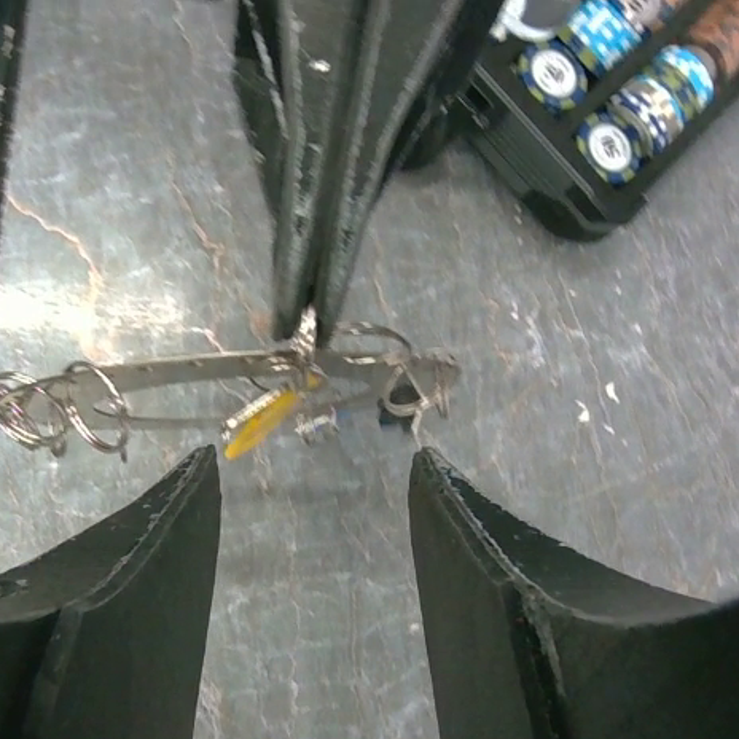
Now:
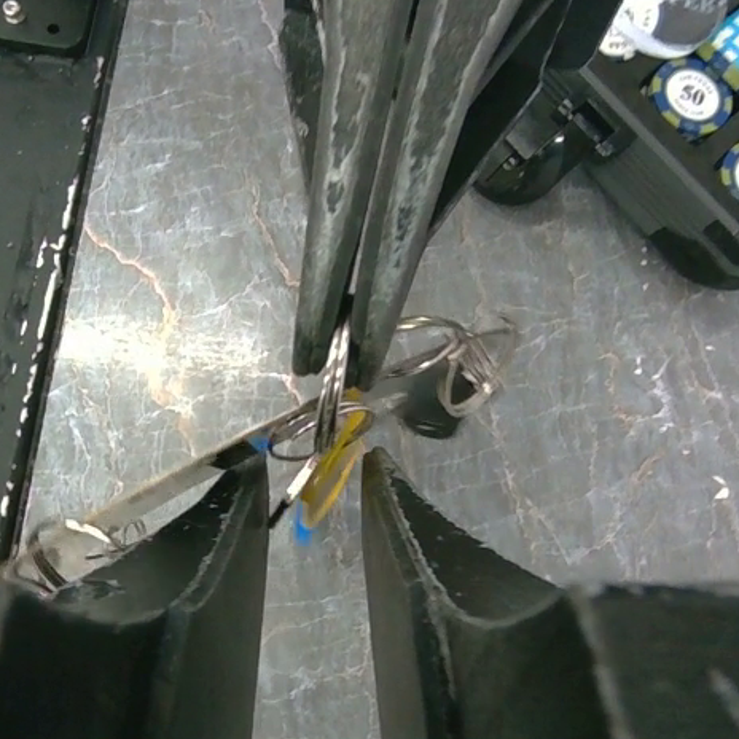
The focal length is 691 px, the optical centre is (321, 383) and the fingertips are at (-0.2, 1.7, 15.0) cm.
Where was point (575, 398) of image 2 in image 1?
[462, 341]
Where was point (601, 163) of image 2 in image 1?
[479, 132]
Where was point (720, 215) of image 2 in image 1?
[577, 180]
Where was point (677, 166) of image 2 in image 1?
[542, 138]
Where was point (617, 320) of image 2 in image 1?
[496, 272]
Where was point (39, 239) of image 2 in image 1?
out of view
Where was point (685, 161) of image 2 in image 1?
[548, 133]
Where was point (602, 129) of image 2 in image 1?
[480, 103]
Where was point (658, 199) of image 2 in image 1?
[528, 166]
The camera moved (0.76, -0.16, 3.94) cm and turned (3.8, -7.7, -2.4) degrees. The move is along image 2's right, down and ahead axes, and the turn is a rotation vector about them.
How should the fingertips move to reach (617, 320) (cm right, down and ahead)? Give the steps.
Same point in image 1: (496, 272)
Lens distortion: small
Corrected for the turn = (496, 272) rotated by (-3.8, 7.7, 2.4) degrees = (601, 324)
Parallax in x = 601 − 617 = -16 px
Pixels from centre = 601 − 321 = 280 px
Depth = (focal length × move right − pixels from centre × move ahead) / parallax = (691 × 0.76 − 280 × 3.94) / (-16) = (525.16 − 1103.2) / (-16) = -578.04 / (-16) = 36.1 cm
Right of the camera = (x − centre x) × depth / focal length = (617 − 321) × 36.1 / 691 = 15.5 cm
Down from the camera = (y − centre y) × depth / focal length = (320 − 383) × 36.1 / 691 = -3.3 cm
Offset = (right, down, depth) − fingertips = (15.5, -3.3, 36.1) − (-0.2, 1.7, 15.0) = (15.7, -5.0, 21.1) cm
Between the fingers? no
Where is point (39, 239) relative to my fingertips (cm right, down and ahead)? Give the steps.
Same point in image 1: out of view, so can't triangulate
Depth by eye ≈ 33.3 cm
Right of the camera = (x − centre x) × depth / focal length = (39 − 321) × 33.3 / 691 = -13.6 cm
Down from the camera = (y − centre y) × depth / focal length = (239 − 383) × 33.3 / 691 = -6.9 cm
Offset = (right, down, depth) − fingertips = (-13.6, -6.9, 33.3) − (-0.2, 1.7, 15.0) = (-13.4, -8.6, 18.3) cm
Between the fingers? no
